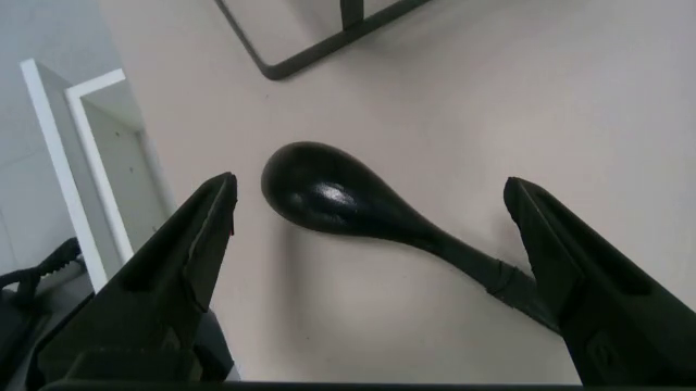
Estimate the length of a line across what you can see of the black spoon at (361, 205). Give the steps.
True size ≈ 13.8 cm
Edges: (265, 165), (524, 273)
Size in pixels = √((524 − 265)² + (273 − 165)²) = 281 px
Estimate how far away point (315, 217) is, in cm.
16.5
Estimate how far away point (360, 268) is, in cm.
17.9
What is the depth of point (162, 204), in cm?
60.1
